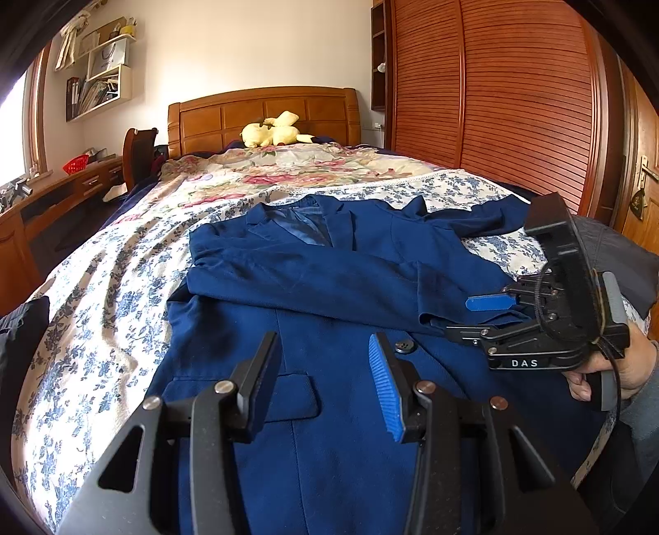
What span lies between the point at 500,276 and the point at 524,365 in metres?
0.219

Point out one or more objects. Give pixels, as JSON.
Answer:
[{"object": "bed", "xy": [103, 288]}]

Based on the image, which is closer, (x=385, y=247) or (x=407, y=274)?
(x=407, y=274)

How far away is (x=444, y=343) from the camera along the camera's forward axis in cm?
22.1

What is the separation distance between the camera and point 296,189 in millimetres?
724

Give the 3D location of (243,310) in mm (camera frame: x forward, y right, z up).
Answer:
(274, -95, -41)

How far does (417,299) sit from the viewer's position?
0.285 metres

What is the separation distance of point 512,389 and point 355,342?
15.6 centimetres

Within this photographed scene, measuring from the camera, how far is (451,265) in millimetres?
351

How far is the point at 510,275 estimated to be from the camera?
35.2cm

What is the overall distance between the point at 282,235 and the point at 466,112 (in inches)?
42.93

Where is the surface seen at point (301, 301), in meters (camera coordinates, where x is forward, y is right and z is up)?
(0.285, -0.030, -0.031)

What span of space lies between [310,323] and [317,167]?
1017 mm

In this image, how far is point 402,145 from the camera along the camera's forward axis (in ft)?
4.862

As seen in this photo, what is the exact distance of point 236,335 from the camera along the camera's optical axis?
0.783ft

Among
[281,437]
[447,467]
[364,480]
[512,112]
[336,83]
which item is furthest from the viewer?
[336,83]

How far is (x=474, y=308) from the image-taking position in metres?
0.241

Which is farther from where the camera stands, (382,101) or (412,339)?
(382,101)
